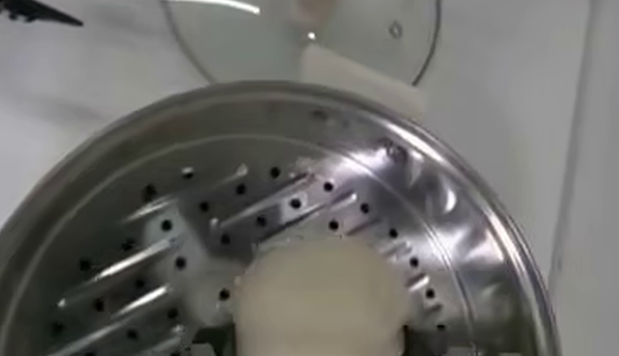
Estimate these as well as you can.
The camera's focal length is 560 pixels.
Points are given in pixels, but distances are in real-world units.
distance between the point at column 492, row 50 and the point at column 97, row 244	46.5cm.
farther item, the tray at column 101, row 315 vs the point at column 104, row 120	The point at column 104, row 120.
